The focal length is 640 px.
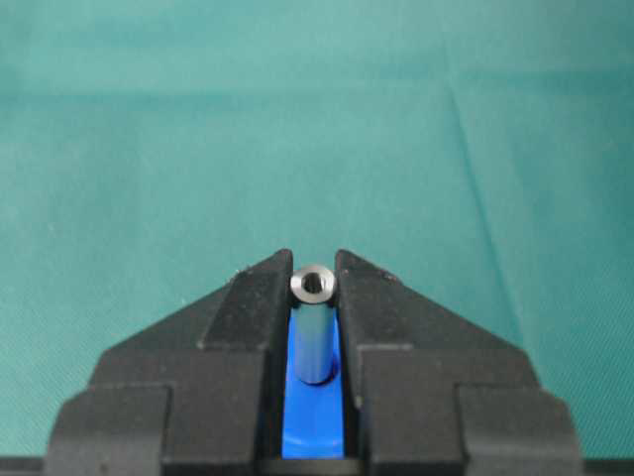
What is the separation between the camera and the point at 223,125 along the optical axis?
0.305 meters

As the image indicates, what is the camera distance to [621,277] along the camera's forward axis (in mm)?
271

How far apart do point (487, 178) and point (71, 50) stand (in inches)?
8.49

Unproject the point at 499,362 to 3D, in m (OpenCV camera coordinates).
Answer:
(0.026, 0.016, 0.091)

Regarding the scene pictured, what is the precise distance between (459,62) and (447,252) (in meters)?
0.115

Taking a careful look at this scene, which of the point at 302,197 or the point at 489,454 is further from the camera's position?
the point at 302,197

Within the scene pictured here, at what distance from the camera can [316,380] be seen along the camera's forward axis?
0.618 feet

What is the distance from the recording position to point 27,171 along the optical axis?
286mm

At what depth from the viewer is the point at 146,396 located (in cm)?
8.2

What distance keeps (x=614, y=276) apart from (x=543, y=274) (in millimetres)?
30

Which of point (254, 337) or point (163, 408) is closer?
point (163, 408)

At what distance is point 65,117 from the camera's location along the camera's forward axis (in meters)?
0.303

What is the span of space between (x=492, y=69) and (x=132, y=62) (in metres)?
0.183

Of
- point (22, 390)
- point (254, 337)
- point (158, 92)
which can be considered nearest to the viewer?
point (254, 337)

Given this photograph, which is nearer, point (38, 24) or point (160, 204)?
point (160, 204)

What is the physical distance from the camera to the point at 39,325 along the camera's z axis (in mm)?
250

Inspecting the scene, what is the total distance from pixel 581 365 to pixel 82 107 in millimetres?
248

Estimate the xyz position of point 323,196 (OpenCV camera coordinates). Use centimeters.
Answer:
(0.5, -2.2, 28.7)

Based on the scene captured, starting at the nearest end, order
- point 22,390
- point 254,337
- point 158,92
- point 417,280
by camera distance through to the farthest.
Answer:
1. point 254,337
2. point 22,390
3. point 417,280
4. point 158,92

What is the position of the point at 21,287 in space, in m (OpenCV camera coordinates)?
(-0.117, 0.016, 0.258)

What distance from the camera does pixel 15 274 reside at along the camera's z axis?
0.261m

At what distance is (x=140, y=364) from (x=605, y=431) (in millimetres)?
204

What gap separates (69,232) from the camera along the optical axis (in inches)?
10.68
